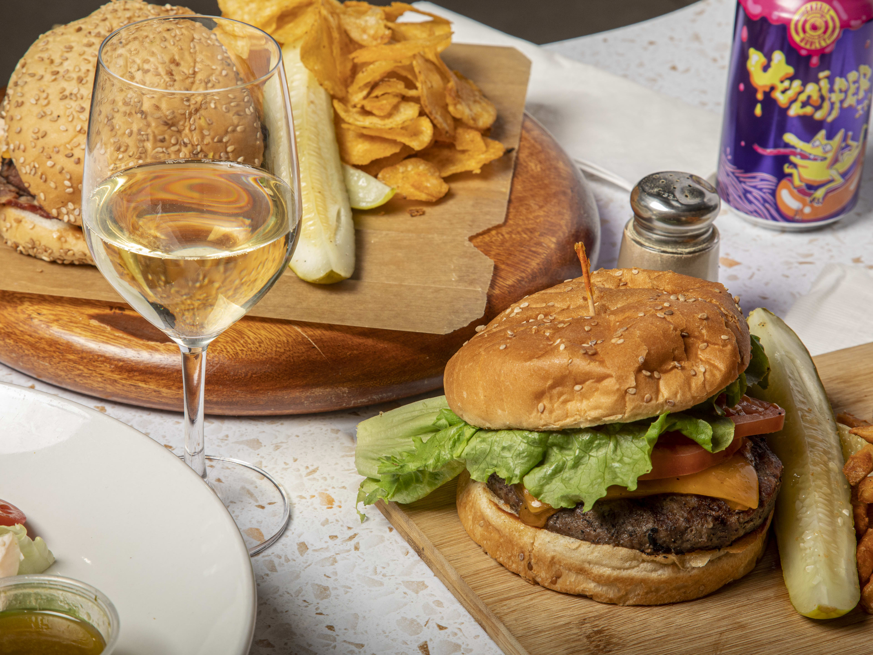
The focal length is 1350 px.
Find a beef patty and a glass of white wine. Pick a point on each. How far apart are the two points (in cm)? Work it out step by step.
Beef patty: at (665, 513), depth ≈ 50.2 cm
Glass of white wine: at (195, 203), depth ≈ 47.0 cm
Difference in the image plane ≈ 20.3 cm
Depth difference = 50.2 − 47.0 = 3.2 cm
Straight-line distance = √(difference in the image plane² + depth difference²) = √(20.3² + 3.2²) = 20.6 cm
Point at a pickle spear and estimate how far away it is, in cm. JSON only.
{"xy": [807, 479], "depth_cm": 52.7}
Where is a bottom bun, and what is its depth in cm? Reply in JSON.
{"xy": [599, 560], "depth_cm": 49.9}
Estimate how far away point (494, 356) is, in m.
0.51
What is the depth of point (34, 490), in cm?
48.0
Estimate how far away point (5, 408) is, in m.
0.50
